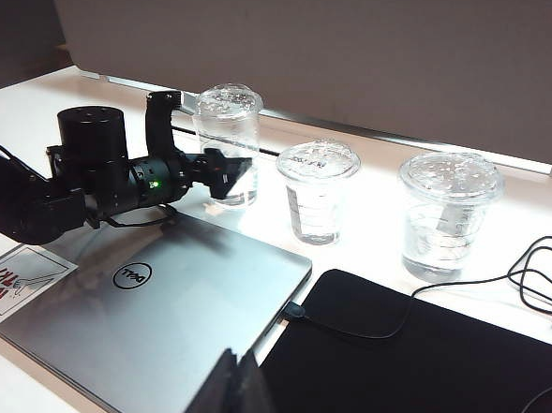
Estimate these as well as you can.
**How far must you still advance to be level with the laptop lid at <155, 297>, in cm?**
25.3cm

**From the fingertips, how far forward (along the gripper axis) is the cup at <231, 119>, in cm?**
39.8cm

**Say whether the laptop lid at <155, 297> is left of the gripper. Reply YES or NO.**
YES

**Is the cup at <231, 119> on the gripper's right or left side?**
left

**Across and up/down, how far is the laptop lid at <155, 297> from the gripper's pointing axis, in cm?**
12.3cm to the left / 22.6cm down

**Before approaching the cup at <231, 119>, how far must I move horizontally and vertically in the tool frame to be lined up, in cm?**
5.6cm to the left / 9.1cm down

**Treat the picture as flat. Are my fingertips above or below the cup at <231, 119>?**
below

